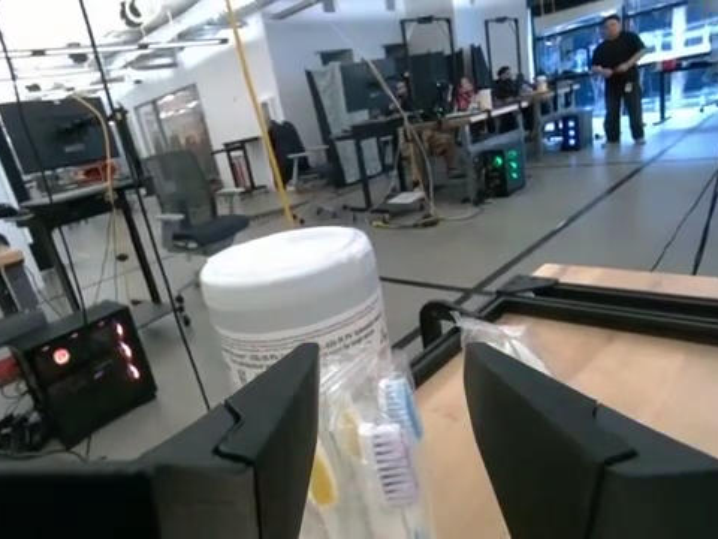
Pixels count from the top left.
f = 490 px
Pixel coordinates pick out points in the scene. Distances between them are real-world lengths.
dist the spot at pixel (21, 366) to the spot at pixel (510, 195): 13.3 feet
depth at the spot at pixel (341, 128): 15.7 feet
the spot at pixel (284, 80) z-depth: 18.0 feet
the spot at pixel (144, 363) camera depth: 7.4 feet
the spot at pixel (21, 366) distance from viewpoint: 6.4 feet
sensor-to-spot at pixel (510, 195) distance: 15.2 feet
